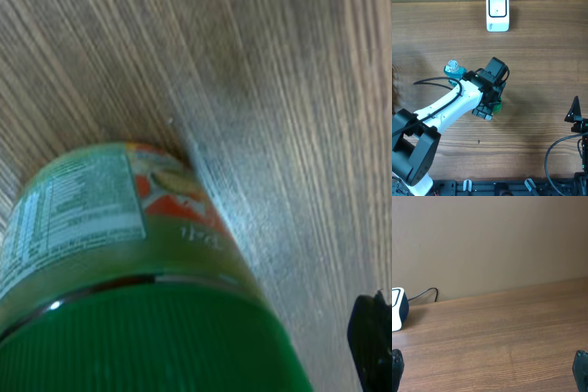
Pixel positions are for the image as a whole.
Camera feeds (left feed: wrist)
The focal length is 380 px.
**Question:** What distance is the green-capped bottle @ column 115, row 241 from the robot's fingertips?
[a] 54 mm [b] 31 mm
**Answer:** [b] 31 mm

